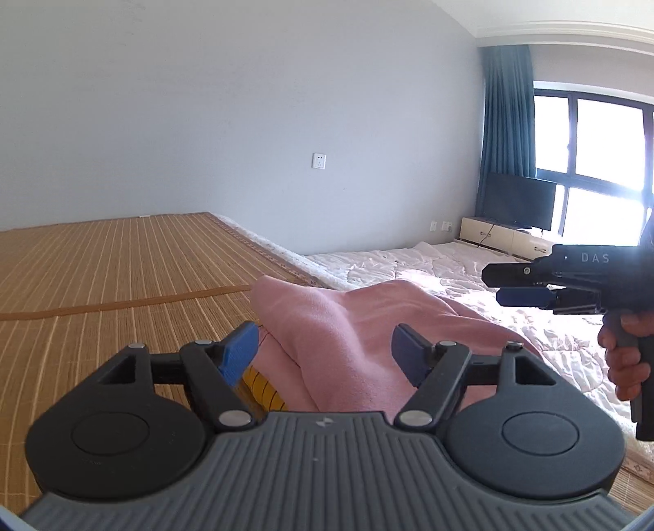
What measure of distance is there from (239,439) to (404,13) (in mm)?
2568

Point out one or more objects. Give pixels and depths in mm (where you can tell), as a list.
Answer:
- mat (102, 262): 590 mm
- wall (204, 102): 1205 mm
- folded garment (343, 327)

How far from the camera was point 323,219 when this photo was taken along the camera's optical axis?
1801mm

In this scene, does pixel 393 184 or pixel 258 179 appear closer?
pixel 258 179

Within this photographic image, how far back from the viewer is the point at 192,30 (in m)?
1.03

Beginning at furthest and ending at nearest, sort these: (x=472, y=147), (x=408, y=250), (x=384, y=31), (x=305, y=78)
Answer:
(x=472, y=147) → (x=408, y=250) → (x=384, y=31) → (x=305, y=78)

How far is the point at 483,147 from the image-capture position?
267.6 centimetres

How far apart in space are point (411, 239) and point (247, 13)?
192.8 cm

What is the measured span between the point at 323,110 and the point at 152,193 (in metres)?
1.02

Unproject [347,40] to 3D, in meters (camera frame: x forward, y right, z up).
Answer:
(1.527, 0.128, 1.314)

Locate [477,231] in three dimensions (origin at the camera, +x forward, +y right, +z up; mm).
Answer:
(2571, 1385, 226)

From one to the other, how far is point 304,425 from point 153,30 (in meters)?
1.57

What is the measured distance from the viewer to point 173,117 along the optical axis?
1.14 metres

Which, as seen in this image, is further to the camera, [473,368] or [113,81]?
[113,81]

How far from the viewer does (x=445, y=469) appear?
0.04m

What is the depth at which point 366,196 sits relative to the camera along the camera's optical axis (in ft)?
6.41

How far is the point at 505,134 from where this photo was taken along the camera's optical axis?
2.49 metres

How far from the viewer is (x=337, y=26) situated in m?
1.46
